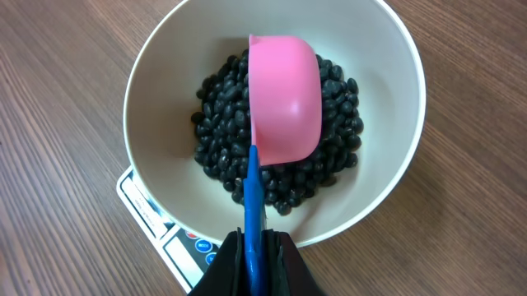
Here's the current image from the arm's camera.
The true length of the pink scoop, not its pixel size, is 6.7 cm.
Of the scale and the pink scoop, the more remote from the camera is the scale.
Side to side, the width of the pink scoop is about 3.5 cm.
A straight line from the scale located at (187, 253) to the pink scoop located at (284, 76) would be 16.9 cm long.
